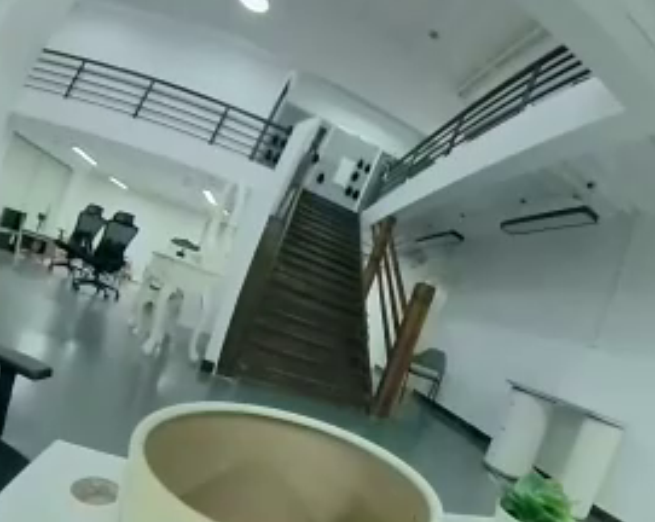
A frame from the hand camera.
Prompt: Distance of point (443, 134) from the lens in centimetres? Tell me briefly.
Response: Roughly 443 centimetres.

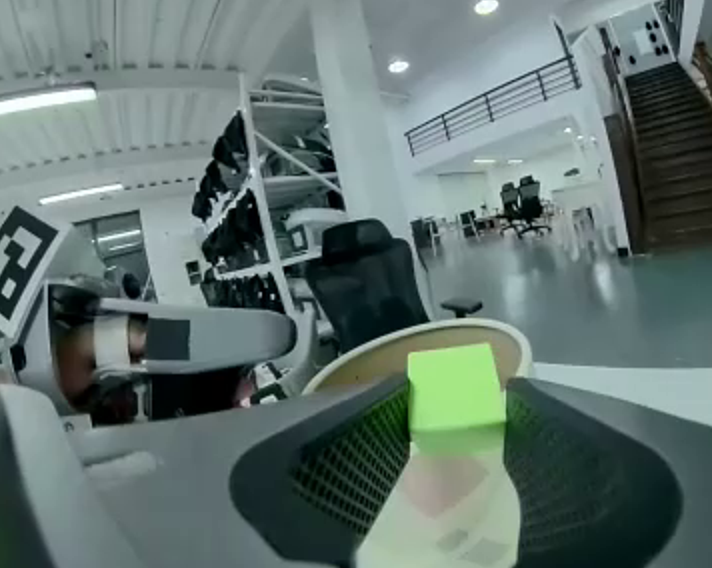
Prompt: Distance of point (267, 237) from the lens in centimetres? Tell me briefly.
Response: Roughly 153 centimetres.

